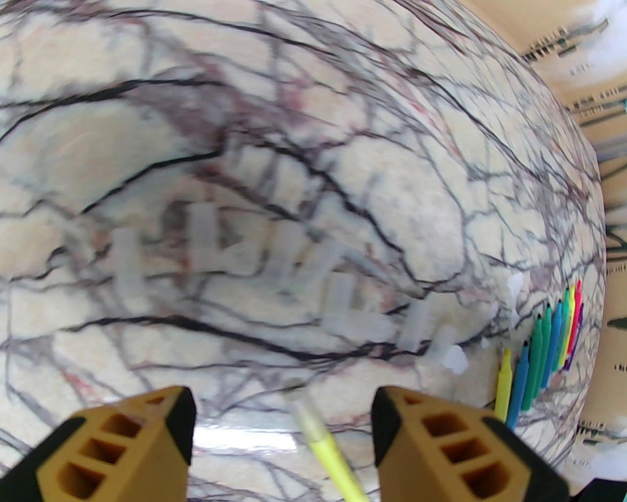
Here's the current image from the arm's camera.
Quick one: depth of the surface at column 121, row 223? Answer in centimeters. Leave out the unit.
15.9
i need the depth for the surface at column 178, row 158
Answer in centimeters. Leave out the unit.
17.2
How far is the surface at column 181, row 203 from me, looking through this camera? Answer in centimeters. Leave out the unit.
17.1
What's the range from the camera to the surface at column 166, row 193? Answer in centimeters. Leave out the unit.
16.8
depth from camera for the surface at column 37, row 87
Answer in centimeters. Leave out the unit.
14.2
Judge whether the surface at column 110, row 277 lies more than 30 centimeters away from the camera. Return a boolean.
false
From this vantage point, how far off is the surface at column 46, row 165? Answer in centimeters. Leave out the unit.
14.5
